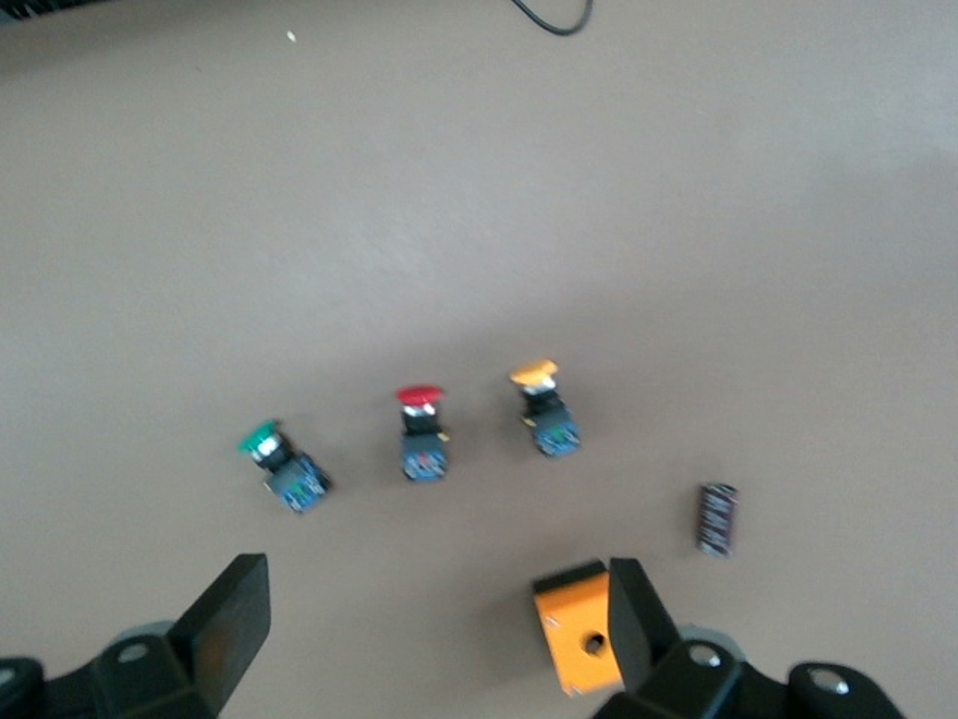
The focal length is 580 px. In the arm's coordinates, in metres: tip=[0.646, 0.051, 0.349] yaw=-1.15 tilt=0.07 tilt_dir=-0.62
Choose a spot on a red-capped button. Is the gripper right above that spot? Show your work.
Red-capped button: at (416, 396)
Where the gripper would land: (442, 397)
Error right in the picture ≈ -0.021 m
Error up in the picture ≈ 0.004 m
Picture right, in the arm's axes = (cos(yaw), sin(yaw)) = (cos(-1.15), sin(-1.15)) = (0.408, -0.913)
Picture up, in the arm's axes = (-sin(yaw), cos(yaw)) = (0.913, 0.408)
Move = error right × picture right + error up × picture up = -0.021 × (0.408, -0.913) + 0.004 × (0.913, 0.408) = (-0.005, 0.021) m
Goal = tip + move = (0.646, 0.051) + (-0.005, 0.021) = (0.641, 0.072) m
Distance to move = √((-0.005)² + 0.021²) = 0.022 m
Lined up (within 0.02 m)? 0.022 ≥ 0.02, so no
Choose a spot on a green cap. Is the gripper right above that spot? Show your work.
Green cap: at (267, 427)
Where the gripper would land: (442, 397)
Error right in the picture ≈ -0.150 m
Error up in the picture ≈ -0.020 m
Picture right, in the arm's axes = (cos(yaw), sin(yaw)) = (cos(-1.15), sin(-1.15)) = (0.408, -0.913)
Picture up, in the arm's axes = (-sin(yaw), cos(yaw)) = (0.913, 0.408)
Move = error right × picture right + error up × picture up = -0.150 × (0.408, -0.913) + (-0.020) × (0.913, 0.408) = (-0.079, 0.129) m
Goal = tip + move = (0.646, 0.051) + (-0.079, 0.129) = (0.567, 0.180) m
Distance to move = √((-0.079)² + 0.129²) = 0.151 m
Lined up (within 0.02 m)? 0.151 ≥ 0.02, so no
